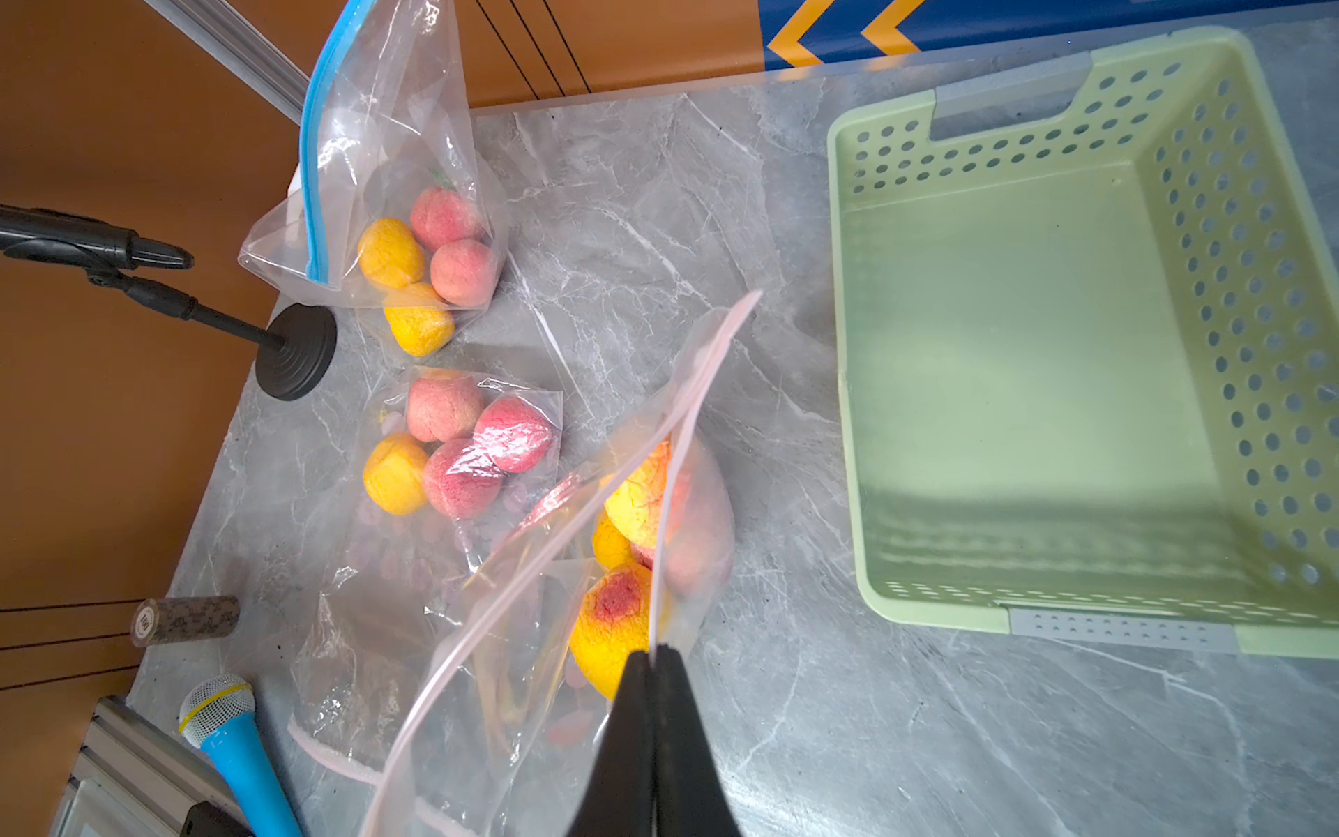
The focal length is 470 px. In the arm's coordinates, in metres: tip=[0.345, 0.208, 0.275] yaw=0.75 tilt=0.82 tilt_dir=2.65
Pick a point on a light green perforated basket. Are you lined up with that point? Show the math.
Light green perforated basket: pixel (1051, 349)
Going straight down, the gripper lands at: (781, 599)
Gap right in the image ≈ 0.185 m
Gap up in the image ≈ 0.150 m
Image right, in the arm's axes = (cos(yaw), sin(yaw)) = (cos(0.75), sin(0.75)) = (0.732, 0.682)
Image up, in the arm's axes = (-sin(yaw), cos(yaw)) = (-0.682, 0.732)
Move = gap right × image right + gap up × image up = 0.185 × (0.732, 0.682) + 0.150 × (-0.682, 0.732) = (0.033, 0.236) m
Target = tip + move = (0.345, 0.208) + (0.033, 0.236) = (0.378, 0.444) m
Length of the move = √(0.033² + 0.236²) = 0.238 m
Lined up (within 0.02 m)? 0.238 ≥ 0.02, so no
